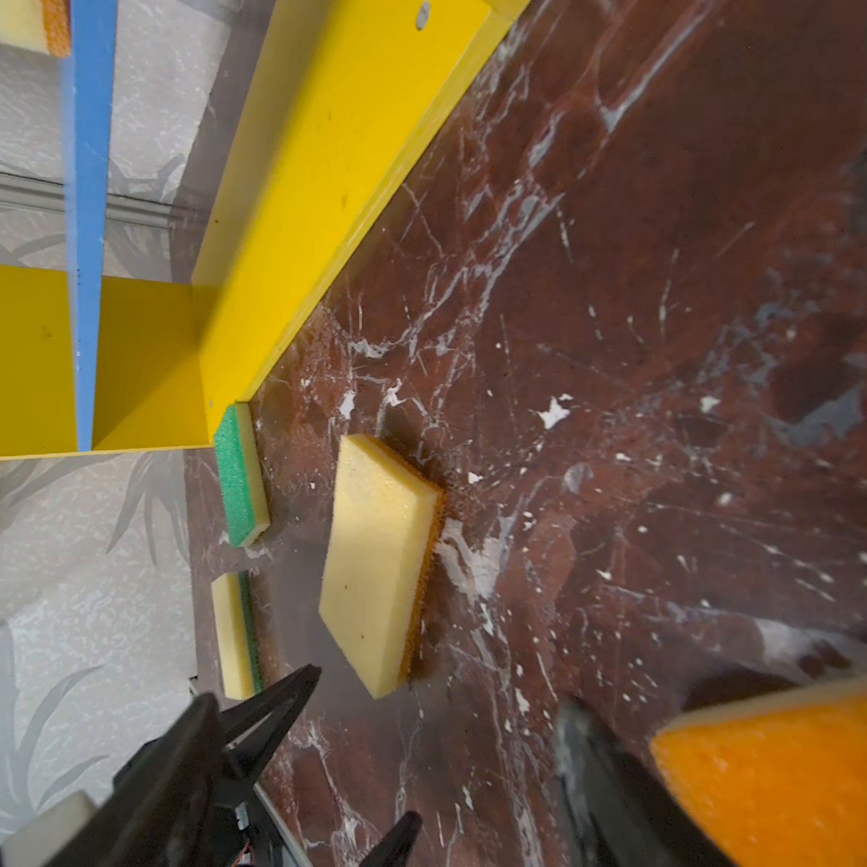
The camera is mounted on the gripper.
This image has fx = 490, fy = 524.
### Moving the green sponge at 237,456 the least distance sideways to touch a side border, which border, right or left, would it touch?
Left

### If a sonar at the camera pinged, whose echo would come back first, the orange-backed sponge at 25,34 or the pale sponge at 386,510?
The orange-backed sponge

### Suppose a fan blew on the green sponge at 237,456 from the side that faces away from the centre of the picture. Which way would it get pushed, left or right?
Right

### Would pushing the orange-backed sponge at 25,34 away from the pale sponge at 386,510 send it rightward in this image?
No

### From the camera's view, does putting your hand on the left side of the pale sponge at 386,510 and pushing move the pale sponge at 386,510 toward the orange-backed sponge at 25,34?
No

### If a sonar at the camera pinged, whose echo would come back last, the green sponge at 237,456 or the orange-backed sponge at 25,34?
The green sponge

